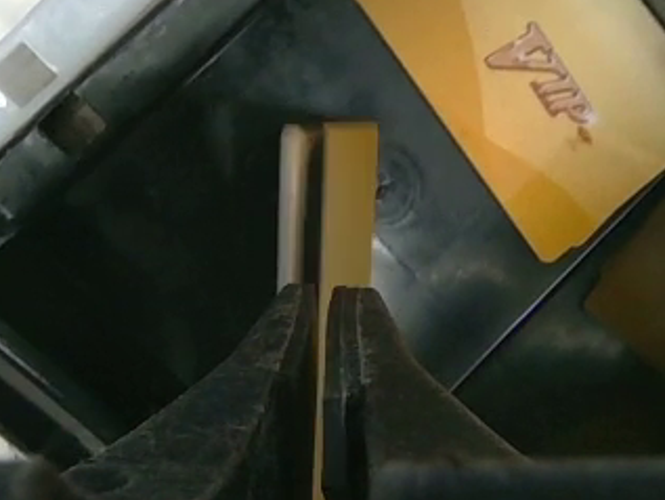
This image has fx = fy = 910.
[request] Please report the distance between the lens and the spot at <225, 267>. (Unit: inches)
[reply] around 8.4 inches
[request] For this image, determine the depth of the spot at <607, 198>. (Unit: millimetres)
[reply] around 224 millimetres
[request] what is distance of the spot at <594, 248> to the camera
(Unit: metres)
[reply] around 0.228 metres
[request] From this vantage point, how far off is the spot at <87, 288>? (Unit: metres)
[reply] around 0.203 metres
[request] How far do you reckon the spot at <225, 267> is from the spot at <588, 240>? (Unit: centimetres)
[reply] around 9.0 centimetres
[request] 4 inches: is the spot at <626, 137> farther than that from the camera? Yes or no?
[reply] yes
